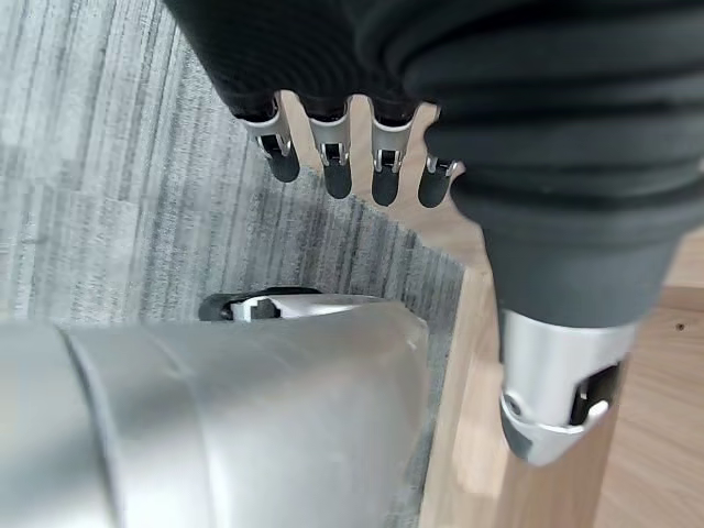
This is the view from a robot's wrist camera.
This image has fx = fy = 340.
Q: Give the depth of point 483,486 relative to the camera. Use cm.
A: 56.5 cm
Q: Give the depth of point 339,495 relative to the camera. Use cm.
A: 10.9 cm
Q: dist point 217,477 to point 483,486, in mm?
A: 613 mm
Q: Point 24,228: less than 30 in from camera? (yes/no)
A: yes
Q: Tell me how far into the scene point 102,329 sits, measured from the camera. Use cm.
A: 8.8 cm
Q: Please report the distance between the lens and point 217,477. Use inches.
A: 3.1 in
